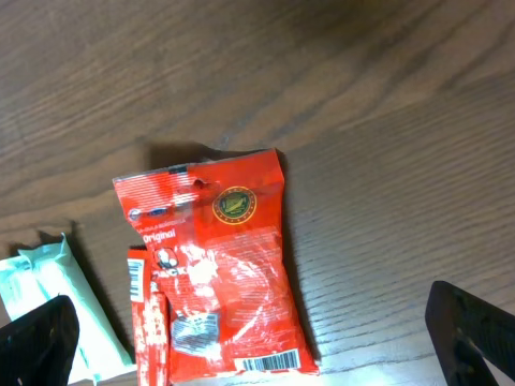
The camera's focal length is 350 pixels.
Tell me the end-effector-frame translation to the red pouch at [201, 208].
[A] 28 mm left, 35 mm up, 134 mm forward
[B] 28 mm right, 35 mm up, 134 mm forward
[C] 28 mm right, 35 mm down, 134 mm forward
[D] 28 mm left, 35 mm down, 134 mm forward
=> [D]
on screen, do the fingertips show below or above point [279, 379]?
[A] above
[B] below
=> [A]
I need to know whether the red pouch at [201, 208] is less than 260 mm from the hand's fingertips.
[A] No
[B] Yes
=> [B]
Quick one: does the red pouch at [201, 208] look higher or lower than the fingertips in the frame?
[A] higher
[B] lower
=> [A]
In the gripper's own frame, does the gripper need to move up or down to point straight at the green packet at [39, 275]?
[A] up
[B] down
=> [B]
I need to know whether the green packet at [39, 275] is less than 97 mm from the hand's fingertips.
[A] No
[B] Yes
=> [A]
